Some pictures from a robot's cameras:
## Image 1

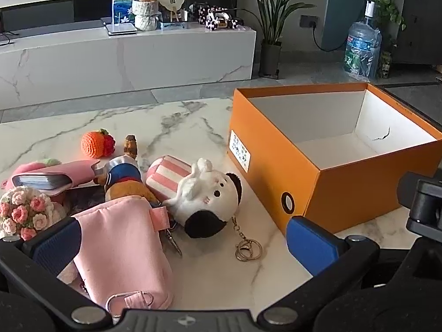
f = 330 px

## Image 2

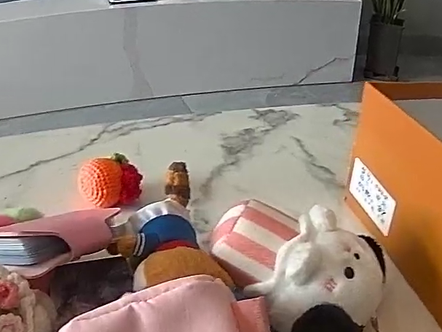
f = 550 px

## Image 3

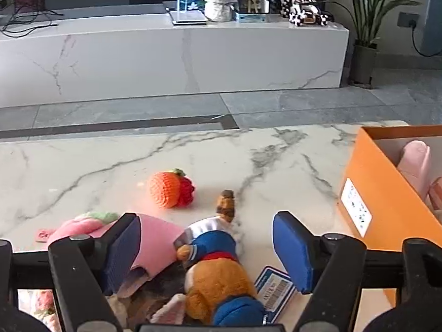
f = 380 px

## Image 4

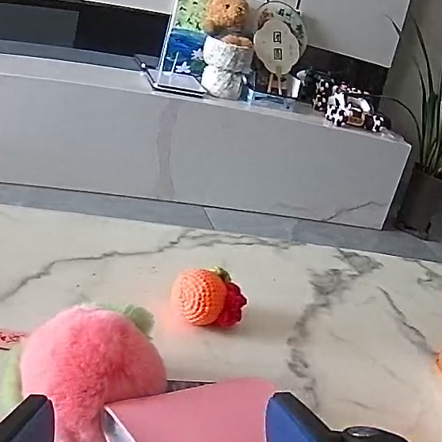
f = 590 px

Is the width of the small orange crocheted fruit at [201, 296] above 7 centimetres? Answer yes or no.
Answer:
No
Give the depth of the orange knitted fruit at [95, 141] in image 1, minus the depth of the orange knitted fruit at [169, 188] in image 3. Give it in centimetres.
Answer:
6.6 centimetres
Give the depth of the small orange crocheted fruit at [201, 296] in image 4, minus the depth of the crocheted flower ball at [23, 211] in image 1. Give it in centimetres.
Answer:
14.1 centimetres
